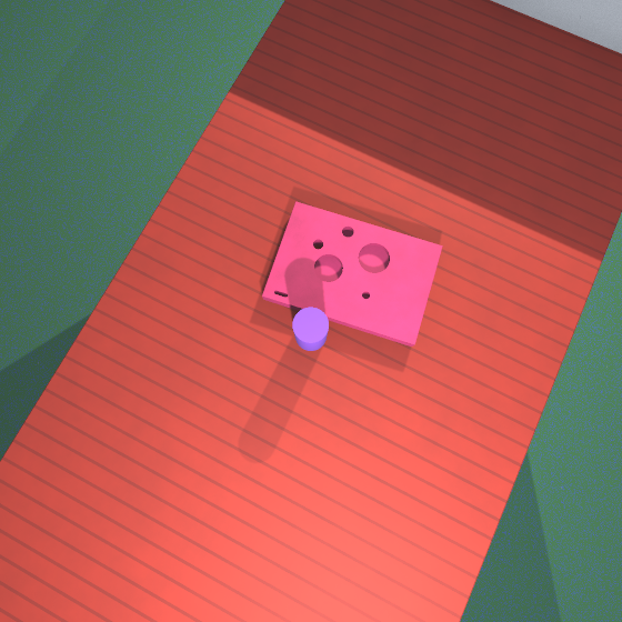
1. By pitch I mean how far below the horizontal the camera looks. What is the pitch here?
78°
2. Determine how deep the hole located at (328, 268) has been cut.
0.9cm
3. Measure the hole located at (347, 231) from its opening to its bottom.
1.3cm
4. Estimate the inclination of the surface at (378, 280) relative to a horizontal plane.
0°
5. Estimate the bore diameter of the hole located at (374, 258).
4.3cm
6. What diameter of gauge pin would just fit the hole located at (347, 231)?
1.6cm
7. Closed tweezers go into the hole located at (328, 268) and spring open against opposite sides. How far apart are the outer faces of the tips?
3.9cm
